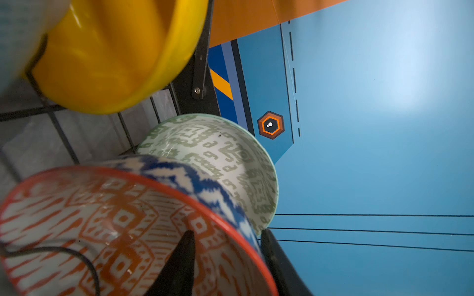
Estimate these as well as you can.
the orange diamond-patterned bowl @ <104, 212> offset left or right of the jaws = 7.5 cm to the left
the orange diamond-patterned bowl @ <104, 212> forward offset from the jaw tips along the gripper's axis = 1.1 cm
